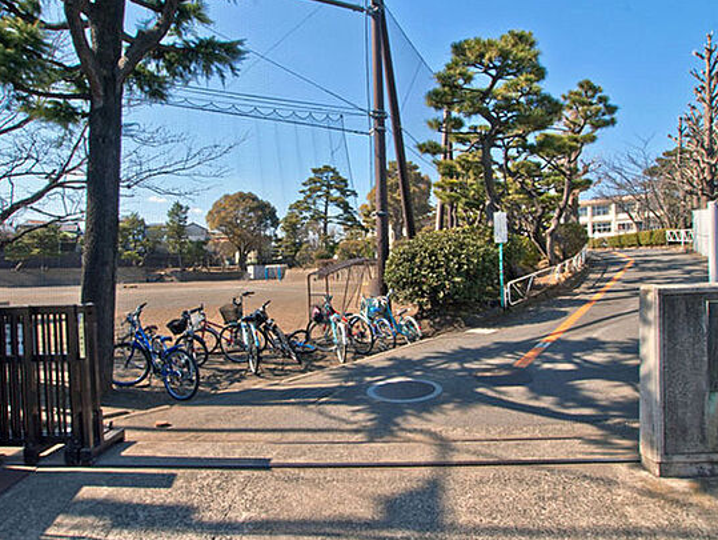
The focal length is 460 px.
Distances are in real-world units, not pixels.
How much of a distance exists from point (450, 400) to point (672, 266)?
2046 centimetres

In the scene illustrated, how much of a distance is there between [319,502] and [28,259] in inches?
1802

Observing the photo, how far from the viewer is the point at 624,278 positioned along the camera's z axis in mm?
17709

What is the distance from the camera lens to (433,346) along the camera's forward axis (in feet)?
28.1

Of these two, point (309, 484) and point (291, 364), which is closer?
point (309, 484)

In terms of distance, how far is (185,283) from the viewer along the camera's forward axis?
127ft

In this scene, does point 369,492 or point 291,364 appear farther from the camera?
point 291,364

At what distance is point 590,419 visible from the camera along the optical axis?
469cm

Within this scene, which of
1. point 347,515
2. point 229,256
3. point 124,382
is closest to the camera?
point 347,515

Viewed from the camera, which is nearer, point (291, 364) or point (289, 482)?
point (289, 482)

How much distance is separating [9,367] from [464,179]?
64.2 feet

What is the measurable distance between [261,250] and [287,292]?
29373 mm

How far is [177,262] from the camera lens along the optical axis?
48.8 metres

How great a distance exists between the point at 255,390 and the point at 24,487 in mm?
3158

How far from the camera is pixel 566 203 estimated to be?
1911cm

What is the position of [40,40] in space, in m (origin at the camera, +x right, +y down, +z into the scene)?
(-4.91, -3.53, 6.88)

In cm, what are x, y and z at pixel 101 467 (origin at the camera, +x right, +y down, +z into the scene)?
(-213, 163, 384)

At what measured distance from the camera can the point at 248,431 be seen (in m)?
4.78

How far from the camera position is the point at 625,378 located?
5.93 metres

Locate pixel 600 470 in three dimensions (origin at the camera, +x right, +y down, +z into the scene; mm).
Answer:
(1805, 1495, 3592)

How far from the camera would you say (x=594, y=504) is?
10.3ft

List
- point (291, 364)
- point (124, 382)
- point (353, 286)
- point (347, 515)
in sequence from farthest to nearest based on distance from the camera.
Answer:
point (353, 286) > point (291, 364) > point (124, 382) > point (347, 515)

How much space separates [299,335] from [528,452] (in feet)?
17.5
